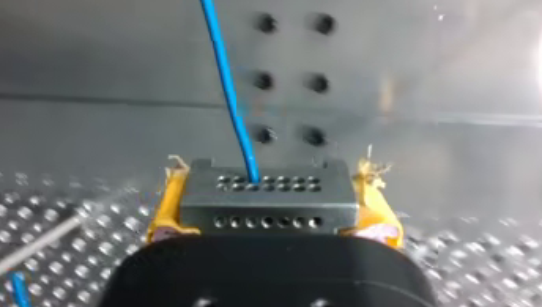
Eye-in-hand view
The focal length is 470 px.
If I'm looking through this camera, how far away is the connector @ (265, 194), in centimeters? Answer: 11.3 cm.
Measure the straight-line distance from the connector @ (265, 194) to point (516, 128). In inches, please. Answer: 7.1 in.
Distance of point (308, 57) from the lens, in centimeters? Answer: 25.4 cm.
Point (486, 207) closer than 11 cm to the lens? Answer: Nope.
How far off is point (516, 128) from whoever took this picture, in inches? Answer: 9.5 in.
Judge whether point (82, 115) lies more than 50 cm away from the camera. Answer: Nope.
